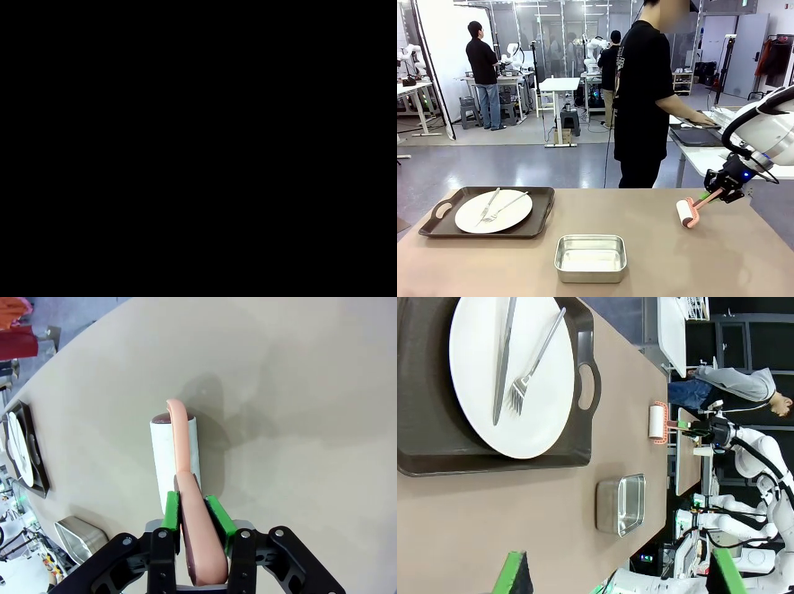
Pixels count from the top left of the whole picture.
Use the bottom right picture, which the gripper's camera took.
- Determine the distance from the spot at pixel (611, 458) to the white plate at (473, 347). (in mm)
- A string stretched from the spot at pixel (611, 458) to the white plate at (473, 347) would measure 456 millimeters.
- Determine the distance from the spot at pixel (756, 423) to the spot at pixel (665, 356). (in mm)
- A string stretched from the spot at pixel (756, 423) to the spot at pixel (665, 356) would measure 3548 millimeters.
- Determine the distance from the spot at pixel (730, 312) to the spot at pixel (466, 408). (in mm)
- A string stretched from the spot at pixel (730, 312) to the spot at pixel (466, 408) would measure 4943 millimeters.
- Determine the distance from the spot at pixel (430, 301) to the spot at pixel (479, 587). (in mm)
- A string stretched from the spot at pixel (430, 301) to the spot at pixel (479, 587) would measure 334 millimeters.
